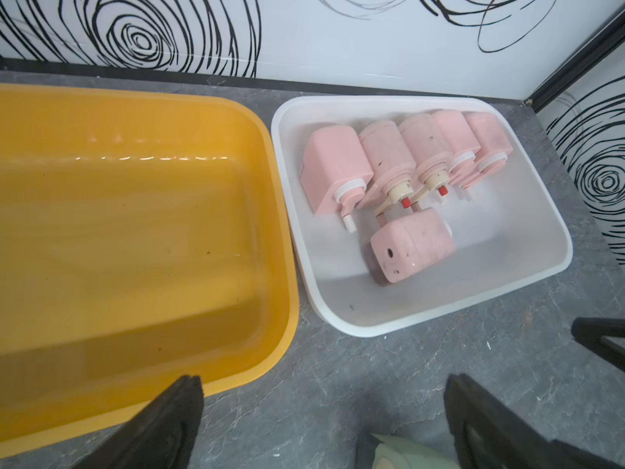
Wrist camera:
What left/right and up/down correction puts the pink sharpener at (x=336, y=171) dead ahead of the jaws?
14 millimeters right and 24 millimeters up to line up with the pink sharpener at (x=336, y=171).

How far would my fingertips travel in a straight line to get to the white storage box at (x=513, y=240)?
Around 414 millimeters to the white storage box at (x=513, y=240).

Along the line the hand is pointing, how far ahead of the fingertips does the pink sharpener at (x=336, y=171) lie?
198 millimeters ahead.

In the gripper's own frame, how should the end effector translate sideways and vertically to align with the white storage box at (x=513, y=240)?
The alignment correction needed for the white storage box at (x=513, y=240) in the gripper's own frame is 286 millimeters right and 93 millimeters down.

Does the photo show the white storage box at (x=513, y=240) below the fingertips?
No.

